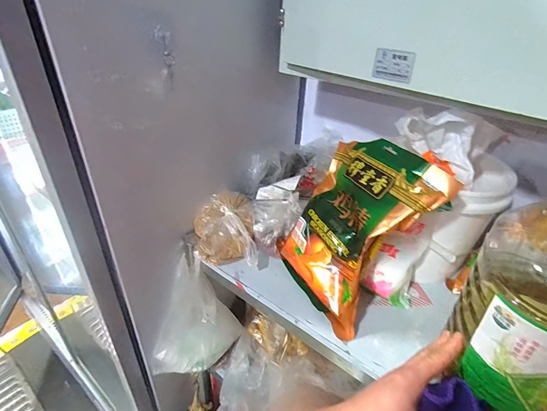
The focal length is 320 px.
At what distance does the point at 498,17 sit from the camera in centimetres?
48.1

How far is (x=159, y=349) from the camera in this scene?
687 mm

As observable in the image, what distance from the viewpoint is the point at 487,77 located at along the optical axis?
21.53 inches

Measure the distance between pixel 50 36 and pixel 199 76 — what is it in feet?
0.82

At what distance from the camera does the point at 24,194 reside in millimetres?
904

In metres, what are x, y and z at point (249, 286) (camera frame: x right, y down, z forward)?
(-0.041, 0.141, 0.549)

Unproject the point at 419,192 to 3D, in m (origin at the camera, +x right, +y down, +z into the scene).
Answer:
(0.191, -0.017, 0.408)

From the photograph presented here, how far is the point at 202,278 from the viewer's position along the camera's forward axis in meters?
0.63

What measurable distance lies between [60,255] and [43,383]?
800 millimetres

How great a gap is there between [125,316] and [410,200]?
57.8 cm

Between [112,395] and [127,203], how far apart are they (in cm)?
157.4

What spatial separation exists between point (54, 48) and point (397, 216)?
0.45 m

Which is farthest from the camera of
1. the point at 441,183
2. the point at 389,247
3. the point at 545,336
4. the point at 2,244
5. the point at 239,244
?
the point at 2,244

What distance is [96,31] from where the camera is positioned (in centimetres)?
38.7

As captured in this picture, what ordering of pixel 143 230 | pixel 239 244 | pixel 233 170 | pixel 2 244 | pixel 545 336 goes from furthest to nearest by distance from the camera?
pixel 2 244, pixel 233 170, pixel 143 230, pixel 239 244, pixel 545 336

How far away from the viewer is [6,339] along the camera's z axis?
1.72 meters

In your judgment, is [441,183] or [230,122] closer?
[441,183]

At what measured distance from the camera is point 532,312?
29.0cm

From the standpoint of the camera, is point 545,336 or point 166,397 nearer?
point 545,336

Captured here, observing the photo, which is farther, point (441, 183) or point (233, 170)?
point (233, 170)

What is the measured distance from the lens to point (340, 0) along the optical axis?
51.5 cm

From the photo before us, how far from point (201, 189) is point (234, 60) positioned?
0.908ft

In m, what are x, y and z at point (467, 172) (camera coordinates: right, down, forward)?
(0.280, -0.047, 0.447)
